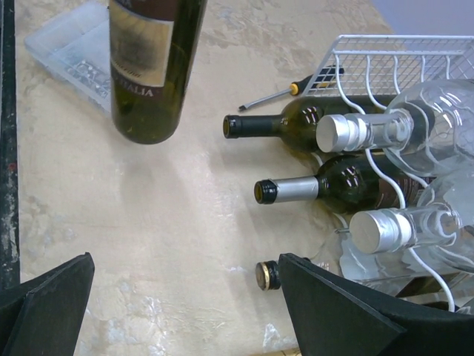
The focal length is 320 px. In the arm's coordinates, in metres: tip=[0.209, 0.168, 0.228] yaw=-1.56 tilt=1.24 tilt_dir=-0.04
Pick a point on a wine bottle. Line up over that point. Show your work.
Wine bottle: pixel (153, 25)
Going straight down, the gripper lands at: (158, 317)
Offset right in the image ≈ -0.022 m
Offset up in the image ≈ 0.166 m
Image right, in the arm's axes = (cos(yaw), sin(yaw)) = (cos(-1.56), sin(-1.56)) = (0.011, -1.000)
Image up, in the arm's axes = (-sin(yaw), cos(yaw)) = (1.000, 0.011)
Move = offset right * image right + offset up * image up = -0.022 * (0.011, -1.000) + 0.166 * (1.000, 0.011) = (0.166, 0.024) m
New position = tip + move = (0.209, 0.168) + (0.166, 0.024) = (0.375, 0.192) m
Distance to move = sqrt(0.166^2 + 0.024^2) = 0.168 m
Lined up before the move (within 0.02 m)? 0.168 >= 0.02, so no
